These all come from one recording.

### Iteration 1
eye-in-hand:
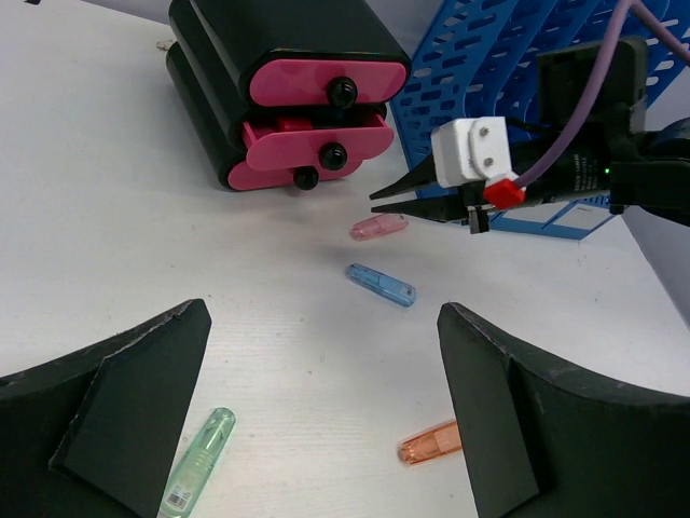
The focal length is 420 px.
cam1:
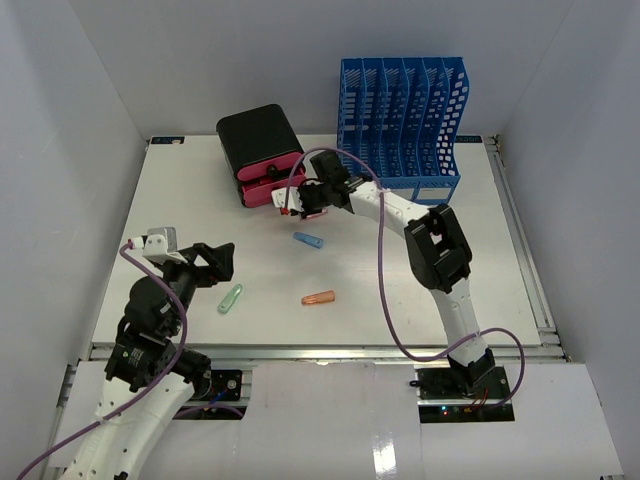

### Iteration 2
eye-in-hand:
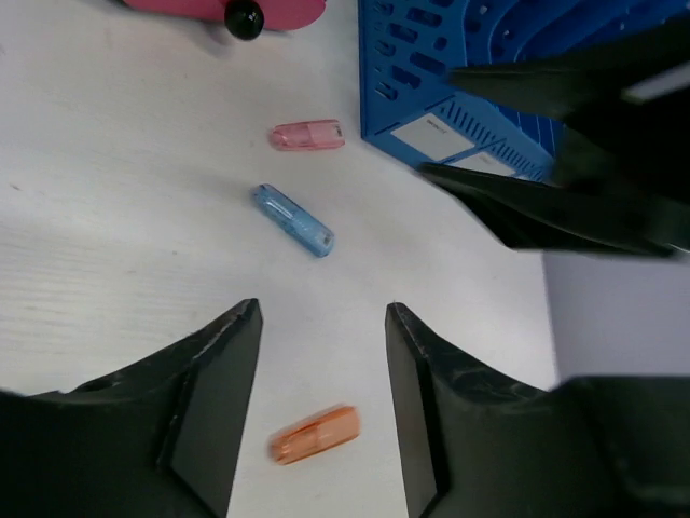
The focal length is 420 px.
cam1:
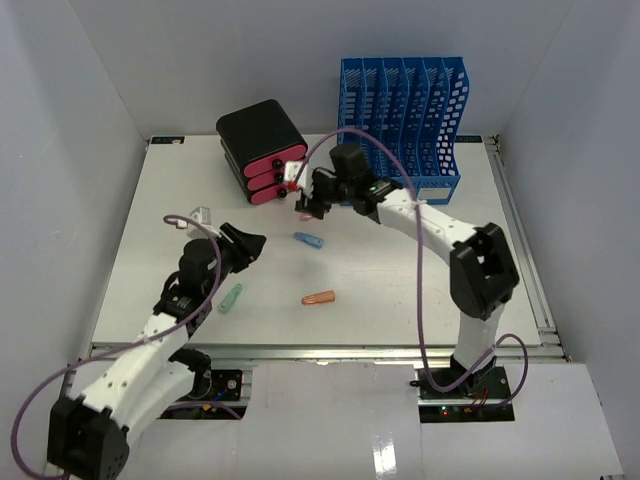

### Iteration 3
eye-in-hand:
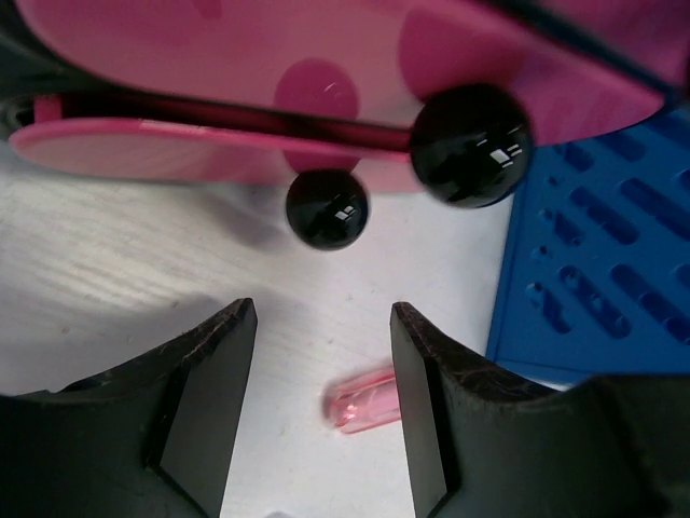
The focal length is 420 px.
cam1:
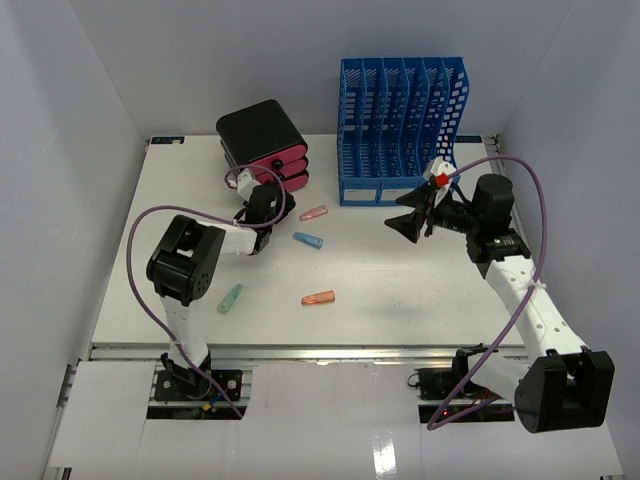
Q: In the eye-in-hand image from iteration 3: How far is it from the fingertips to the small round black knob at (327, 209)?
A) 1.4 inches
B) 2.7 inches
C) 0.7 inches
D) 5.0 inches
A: A)
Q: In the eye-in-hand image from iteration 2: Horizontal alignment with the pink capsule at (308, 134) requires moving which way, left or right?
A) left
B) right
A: A)
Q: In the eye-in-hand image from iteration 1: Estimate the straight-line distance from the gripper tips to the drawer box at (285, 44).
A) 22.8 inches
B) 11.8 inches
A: B)
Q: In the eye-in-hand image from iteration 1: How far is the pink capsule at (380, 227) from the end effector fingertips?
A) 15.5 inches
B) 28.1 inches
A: A)
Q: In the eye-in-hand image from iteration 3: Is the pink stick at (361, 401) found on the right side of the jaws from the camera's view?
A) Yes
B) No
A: A)
